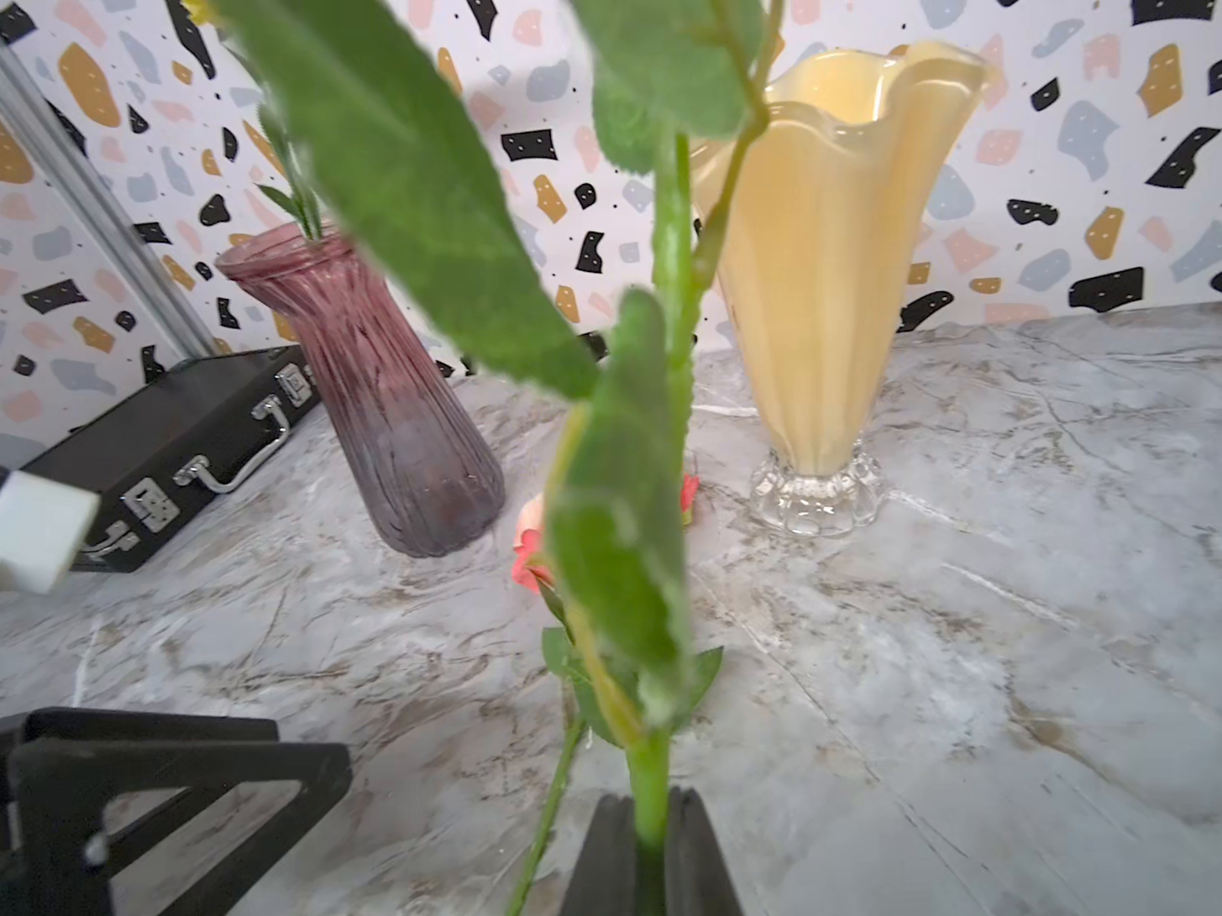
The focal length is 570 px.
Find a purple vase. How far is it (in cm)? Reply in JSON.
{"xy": [420, 456], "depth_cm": 39.5}
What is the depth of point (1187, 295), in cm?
49.8
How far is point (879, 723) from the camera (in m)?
0.274
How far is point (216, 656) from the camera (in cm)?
40.7
